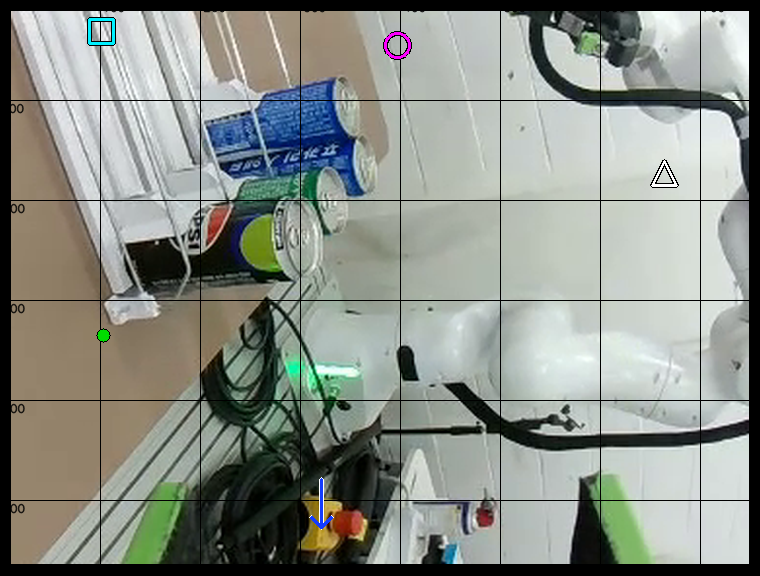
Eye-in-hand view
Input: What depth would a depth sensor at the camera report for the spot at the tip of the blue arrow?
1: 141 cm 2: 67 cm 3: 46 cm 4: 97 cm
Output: 4
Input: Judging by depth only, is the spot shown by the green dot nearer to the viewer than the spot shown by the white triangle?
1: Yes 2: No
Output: 1
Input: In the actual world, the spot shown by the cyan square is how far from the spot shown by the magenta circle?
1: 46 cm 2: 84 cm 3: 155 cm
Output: 3
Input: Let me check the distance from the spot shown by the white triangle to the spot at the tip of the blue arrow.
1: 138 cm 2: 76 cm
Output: 1
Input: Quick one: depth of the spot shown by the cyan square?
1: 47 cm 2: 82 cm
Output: 1
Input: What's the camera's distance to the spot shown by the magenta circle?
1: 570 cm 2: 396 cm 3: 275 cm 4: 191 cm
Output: 4
